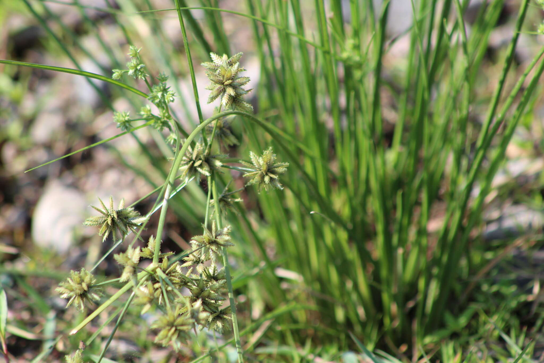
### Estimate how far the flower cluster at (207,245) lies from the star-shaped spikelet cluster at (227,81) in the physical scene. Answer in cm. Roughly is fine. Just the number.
4

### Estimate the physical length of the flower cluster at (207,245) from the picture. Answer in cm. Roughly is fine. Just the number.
8

